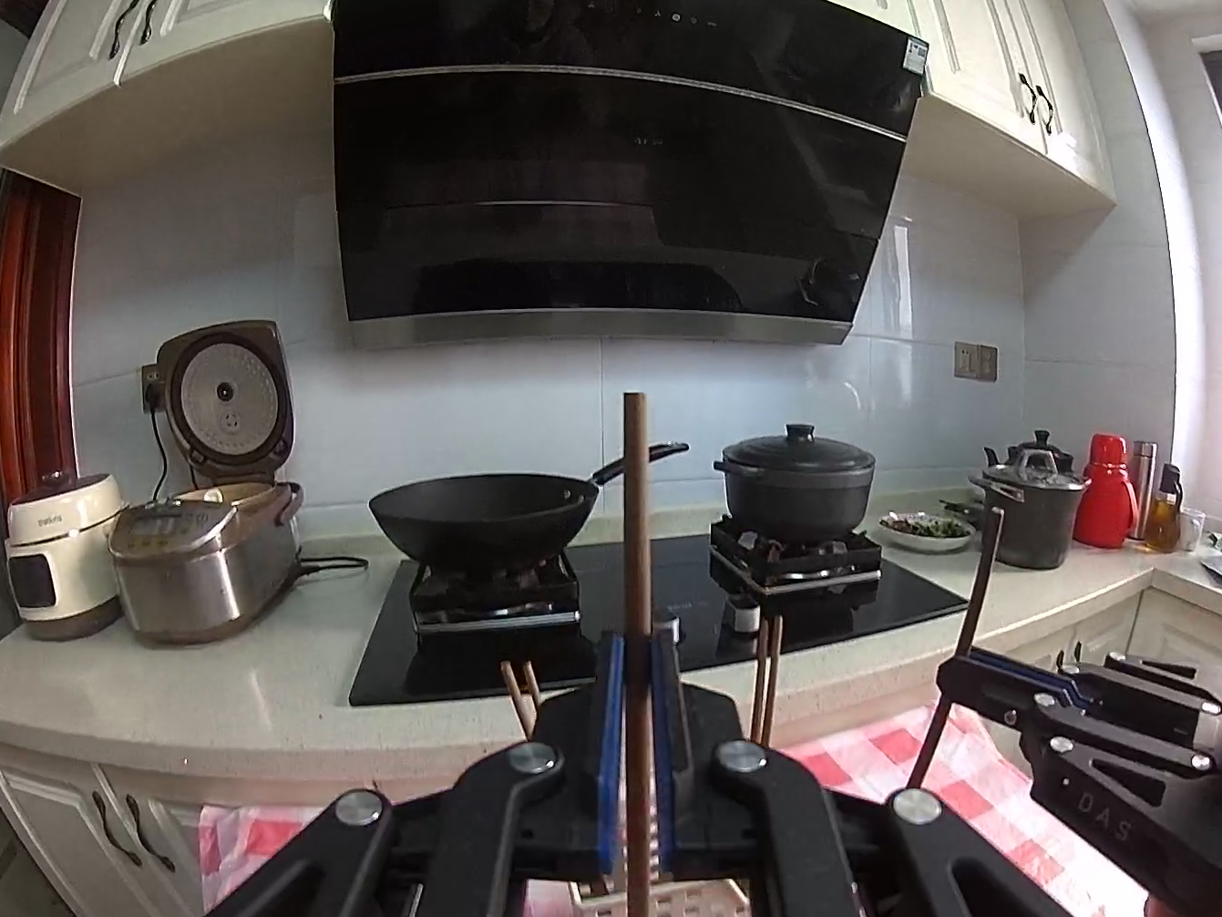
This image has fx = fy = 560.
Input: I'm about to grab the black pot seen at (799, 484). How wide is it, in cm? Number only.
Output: 21.6
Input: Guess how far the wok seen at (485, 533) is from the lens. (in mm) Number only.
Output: 620
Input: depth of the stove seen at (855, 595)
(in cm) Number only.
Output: 76.0
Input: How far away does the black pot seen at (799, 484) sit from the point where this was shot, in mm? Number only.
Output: 743
